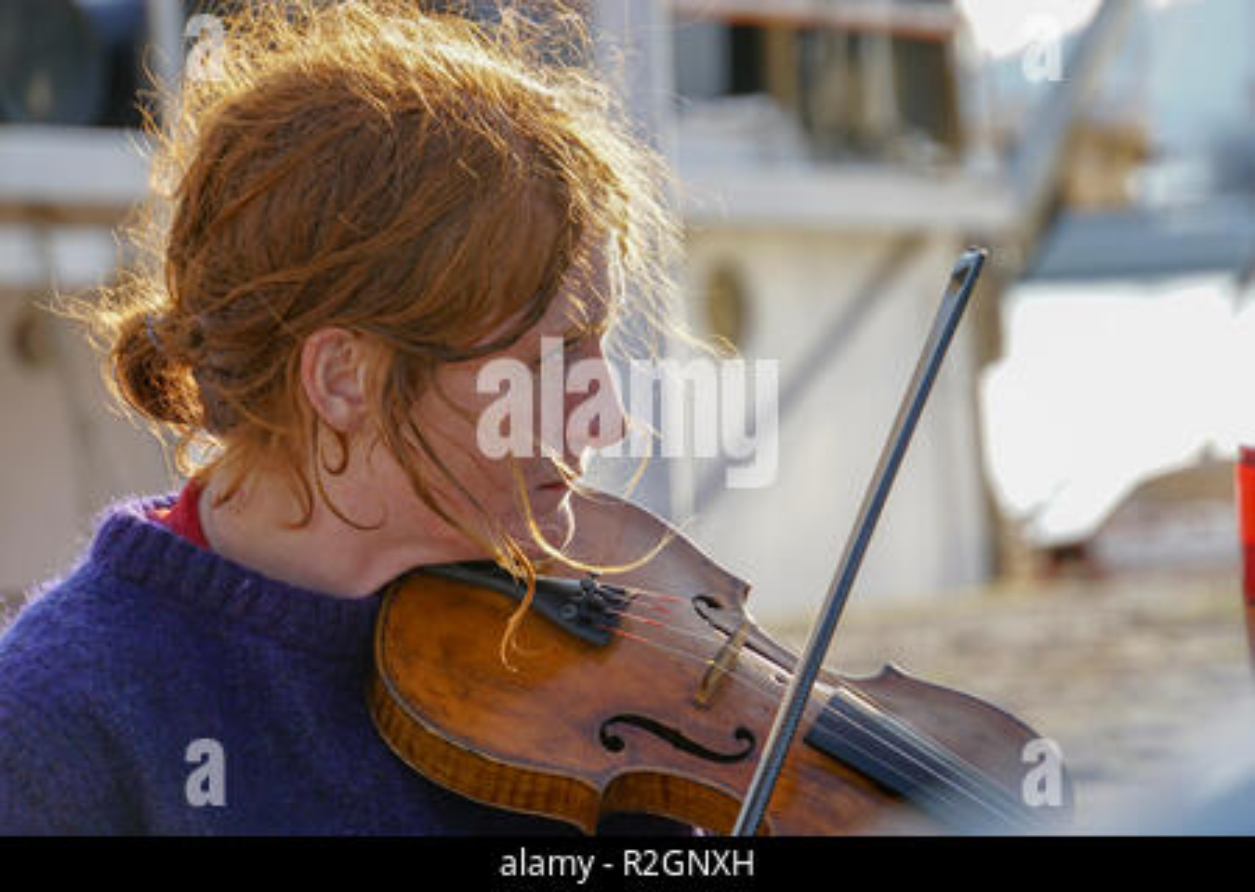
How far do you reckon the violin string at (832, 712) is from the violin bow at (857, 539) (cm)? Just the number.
13
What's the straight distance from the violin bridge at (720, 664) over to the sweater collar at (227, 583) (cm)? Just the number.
24
